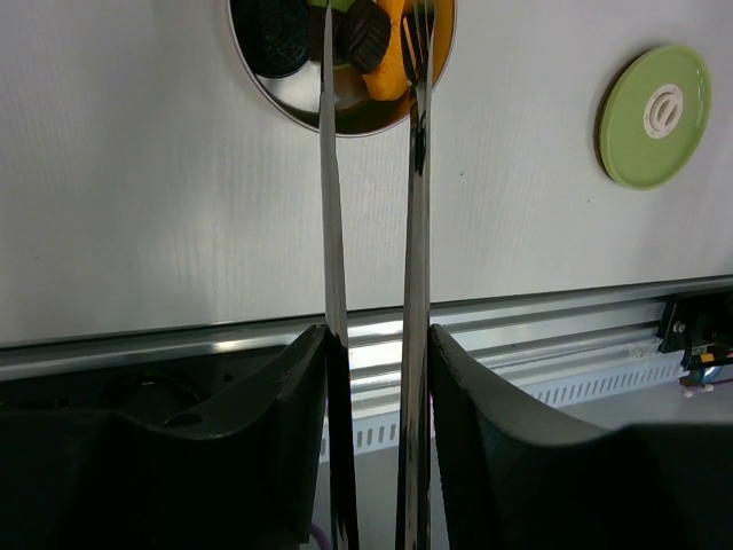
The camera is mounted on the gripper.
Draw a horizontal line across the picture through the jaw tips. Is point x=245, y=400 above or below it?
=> below
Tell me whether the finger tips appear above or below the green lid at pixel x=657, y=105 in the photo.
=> below
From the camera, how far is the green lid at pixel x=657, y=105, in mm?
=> 366
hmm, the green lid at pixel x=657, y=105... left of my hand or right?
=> right
